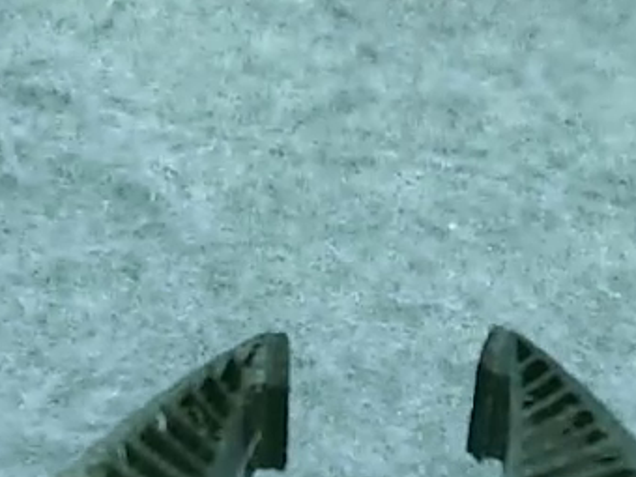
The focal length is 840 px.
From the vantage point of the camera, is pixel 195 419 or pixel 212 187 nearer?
pixel 195 419

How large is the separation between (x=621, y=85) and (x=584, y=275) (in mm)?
57

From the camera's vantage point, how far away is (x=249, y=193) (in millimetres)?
221

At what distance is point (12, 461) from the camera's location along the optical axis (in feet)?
0.67

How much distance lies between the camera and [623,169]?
0.23 m

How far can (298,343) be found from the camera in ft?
0.69

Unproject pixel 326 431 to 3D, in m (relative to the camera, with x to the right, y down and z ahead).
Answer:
(0.002, 0.047, 0.206)

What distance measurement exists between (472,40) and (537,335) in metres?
0.08

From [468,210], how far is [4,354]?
0.399 feet

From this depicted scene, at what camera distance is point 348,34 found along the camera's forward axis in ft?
0.77

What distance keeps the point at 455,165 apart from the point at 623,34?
6.5cm

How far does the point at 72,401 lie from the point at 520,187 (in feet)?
0.41

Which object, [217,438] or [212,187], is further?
[212,187]

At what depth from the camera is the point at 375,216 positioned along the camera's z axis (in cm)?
22.0

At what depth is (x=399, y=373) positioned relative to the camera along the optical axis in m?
0.21

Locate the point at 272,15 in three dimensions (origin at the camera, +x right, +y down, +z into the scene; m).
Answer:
(-0.013, -0.063, 0.234)

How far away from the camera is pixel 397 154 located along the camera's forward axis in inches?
8.86

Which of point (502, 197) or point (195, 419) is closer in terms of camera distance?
point (195, 419)

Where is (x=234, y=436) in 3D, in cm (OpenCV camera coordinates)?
(-1.0, 2.4, 10.5)

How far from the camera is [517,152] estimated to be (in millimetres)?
227

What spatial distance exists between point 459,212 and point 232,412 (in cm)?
12.9
